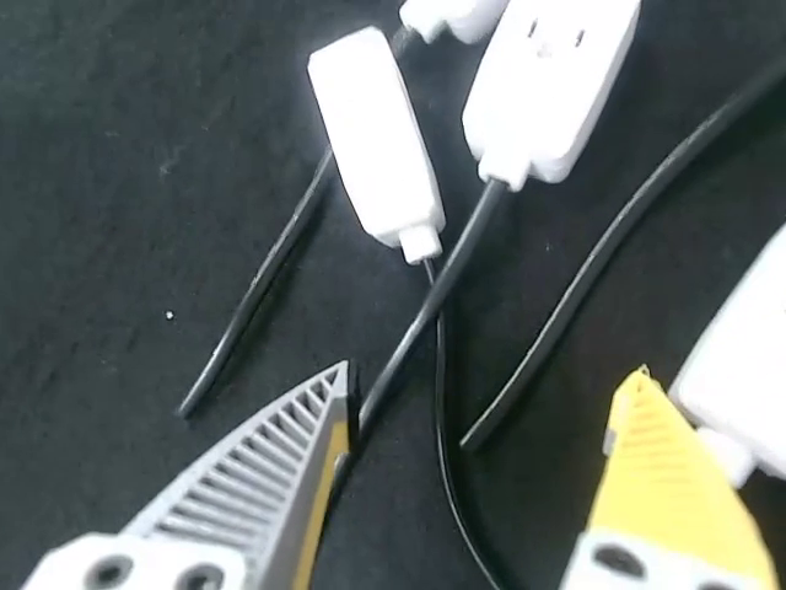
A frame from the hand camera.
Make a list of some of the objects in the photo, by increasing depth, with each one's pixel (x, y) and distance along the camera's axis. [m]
1. black cable: [693, 146], 0.139 m
2. black cable: [445, 446], 0.144 m
3. black cable: [380, 392], 0.149 m
4. black cable: [308, 204], 0.169 m

